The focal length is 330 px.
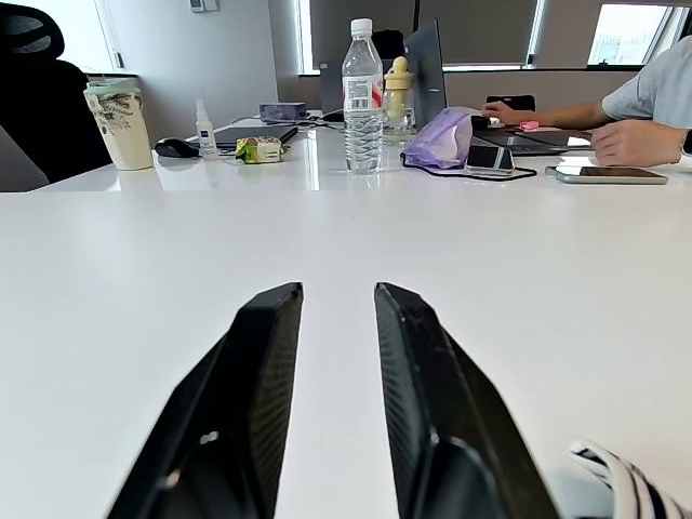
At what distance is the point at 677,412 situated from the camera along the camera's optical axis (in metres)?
0.163

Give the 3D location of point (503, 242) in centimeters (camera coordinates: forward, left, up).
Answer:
(33.9, -16.0, 3.7)

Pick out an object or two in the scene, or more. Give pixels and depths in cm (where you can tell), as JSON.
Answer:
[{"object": "cup", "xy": [117, 123], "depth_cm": 57.7}, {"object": "water bottle", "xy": [362, 97]}]

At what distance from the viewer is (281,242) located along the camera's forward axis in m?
0.353

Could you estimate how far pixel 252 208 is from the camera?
45.5cm

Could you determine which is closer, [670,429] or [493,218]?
[670,429]

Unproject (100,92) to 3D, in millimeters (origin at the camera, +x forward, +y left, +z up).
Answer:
(547, 418, 312)

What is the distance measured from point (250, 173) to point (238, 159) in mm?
84

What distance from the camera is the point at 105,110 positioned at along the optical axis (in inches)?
22.05

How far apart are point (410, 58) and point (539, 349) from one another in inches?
33.01

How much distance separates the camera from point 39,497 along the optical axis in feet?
0.446

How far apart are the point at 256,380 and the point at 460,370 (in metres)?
0.038

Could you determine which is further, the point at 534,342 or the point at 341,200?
the point at 341,200

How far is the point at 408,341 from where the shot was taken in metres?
0.067

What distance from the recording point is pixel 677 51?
31.61 inches

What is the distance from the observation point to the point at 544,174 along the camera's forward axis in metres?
0.568

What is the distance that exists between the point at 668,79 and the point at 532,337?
107.0 centimetres

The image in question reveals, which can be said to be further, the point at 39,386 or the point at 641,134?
the point at 641,134
